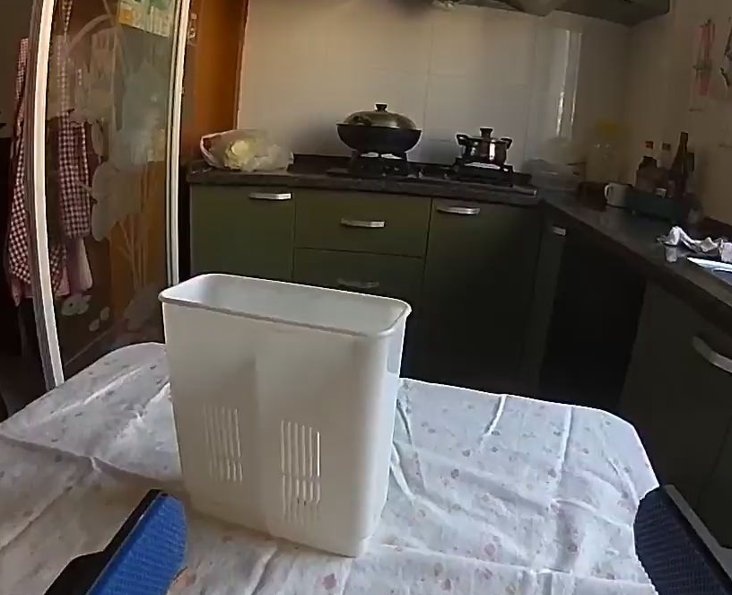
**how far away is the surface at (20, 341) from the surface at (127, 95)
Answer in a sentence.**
The surface at (127, 95) and the surface at (20, 341) are 1.35 m apart.

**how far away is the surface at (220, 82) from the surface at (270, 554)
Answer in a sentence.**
The surface at (270, 554) and the surface at (220, 82) are 2.19 m apart.

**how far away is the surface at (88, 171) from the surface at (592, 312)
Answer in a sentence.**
The surface at (592, 312) and the surface at (88, 171) are 1.36 m apart.

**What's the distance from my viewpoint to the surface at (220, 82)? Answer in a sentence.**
The camera's distance to the surface at (220, 82) comes out to 2.15 m.

